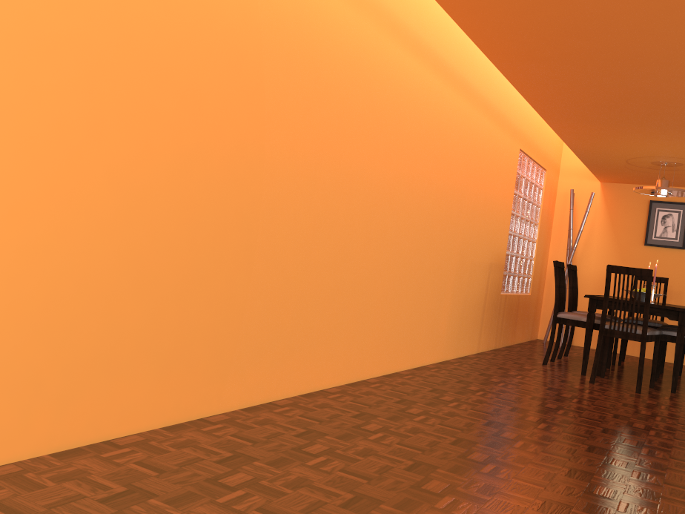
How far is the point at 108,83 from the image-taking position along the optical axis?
182 centimetres

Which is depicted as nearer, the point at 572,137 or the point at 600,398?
the point at 600,398

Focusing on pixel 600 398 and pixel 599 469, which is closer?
pixel 599 469

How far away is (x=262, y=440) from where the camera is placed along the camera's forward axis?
7.18ft

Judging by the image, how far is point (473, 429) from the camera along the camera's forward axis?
8.90 feet

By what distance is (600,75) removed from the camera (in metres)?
3.33

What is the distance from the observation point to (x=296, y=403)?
109 inches

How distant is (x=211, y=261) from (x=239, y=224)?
0.19 metres

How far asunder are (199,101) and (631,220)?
5.64 meters

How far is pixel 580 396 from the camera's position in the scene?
3843 millimetres

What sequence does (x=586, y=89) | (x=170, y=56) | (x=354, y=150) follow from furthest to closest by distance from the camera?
1. (x=586, y=89)
2. (x=354, y=150)
3. (x=170, y=56)

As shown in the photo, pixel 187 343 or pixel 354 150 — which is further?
pixel 354 150

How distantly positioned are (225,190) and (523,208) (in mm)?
4172

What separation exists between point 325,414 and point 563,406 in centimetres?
150

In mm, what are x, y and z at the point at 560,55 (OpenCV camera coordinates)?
(1037, -957, 3124)

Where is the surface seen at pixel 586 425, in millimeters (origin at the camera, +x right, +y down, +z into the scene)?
(1136, 785, 3084)

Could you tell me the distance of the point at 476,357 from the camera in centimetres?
490

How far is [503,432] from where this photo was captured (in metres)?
2.73

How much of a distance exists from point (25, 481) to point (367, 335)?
205 centimetres

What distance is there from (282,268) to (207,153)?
2.12ft

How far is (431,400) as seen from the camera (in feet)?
10.4

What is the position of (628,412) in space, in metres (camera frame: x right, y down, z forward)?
(1.53, 0.83, 3.54)

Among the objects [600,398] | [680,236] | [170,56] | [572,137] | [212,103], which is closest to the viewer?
[170,56]
